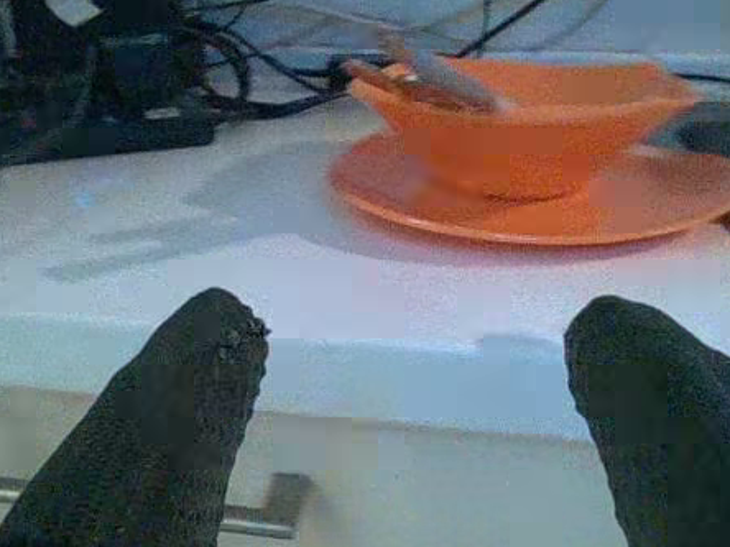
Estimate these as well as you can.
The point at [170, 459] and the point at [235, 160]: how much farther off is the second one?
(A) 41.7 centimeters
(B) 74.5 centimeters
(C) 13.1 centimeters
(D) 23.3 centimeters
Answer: A
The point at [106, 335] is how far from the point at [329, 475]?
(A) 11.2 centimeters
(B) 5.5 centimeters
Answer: A
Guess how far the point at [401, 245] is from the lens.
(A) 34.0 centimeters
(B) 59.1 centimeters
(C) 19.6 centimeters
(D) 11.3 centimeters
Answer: A
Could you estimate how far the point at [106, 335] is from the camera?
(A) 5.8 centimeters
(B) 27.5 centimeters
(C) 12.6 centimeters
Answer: B
